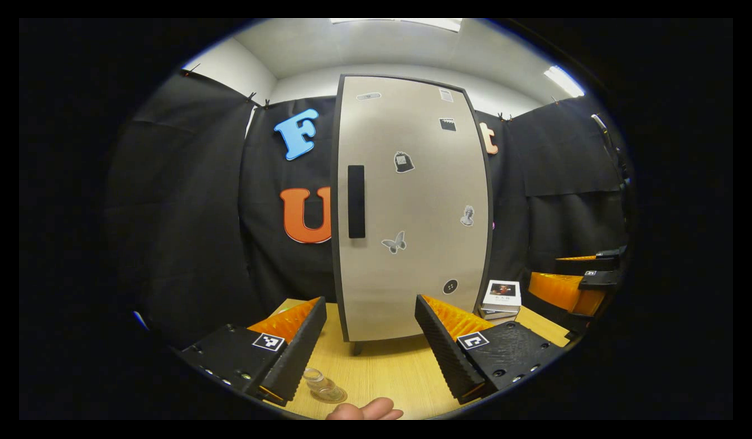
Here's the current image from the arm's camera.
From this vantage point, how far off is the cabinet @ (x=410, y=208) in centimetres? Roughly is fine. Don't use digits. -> Thirty-seven centimetres.
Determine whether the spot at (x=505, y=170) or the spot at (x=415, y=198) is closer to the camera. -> The spot at (x=415, y=198).
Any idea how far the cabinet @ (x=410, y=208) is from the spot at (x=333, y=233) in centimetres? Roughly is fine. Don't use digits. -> Seventeen centimetres.
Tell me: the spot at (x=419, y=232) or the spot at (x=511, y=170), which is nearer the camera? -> The spot at (x=419, y=232).
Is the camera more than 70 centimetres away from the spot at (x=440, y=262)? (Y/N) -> N.
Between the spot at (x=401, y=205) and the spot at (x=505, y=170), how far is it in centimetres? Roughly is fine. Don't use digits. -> One hundred three centimetres.
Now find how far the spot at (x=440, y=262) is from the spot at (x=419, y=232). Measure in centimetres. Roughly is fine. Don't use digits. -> Ten centimetres.
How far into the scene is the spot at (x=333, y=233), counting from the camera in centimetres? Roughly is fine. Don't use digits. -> Thirty-six centimetres.
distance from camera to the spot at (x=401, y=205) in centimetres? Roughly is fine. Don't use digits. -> Thirty-seven centimetres.
